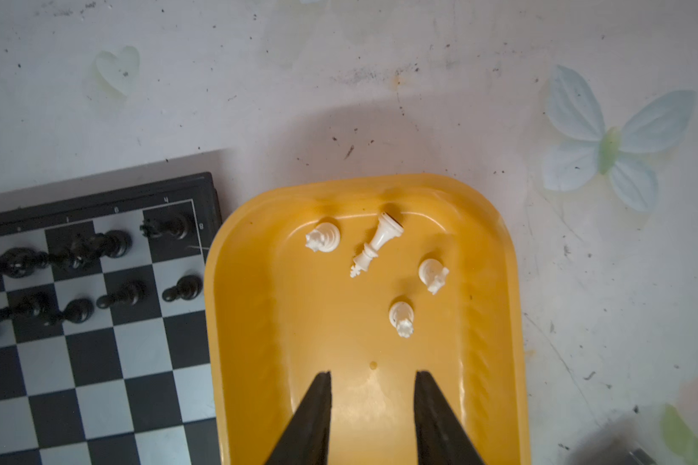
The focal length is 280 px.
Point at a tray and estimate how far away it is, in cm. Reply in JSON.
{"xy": [255, 308], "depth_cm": 18.8}
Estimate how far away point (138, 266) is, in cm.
19.6
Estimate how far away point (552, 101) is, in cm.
20.6
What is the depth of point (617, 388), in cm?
21.1
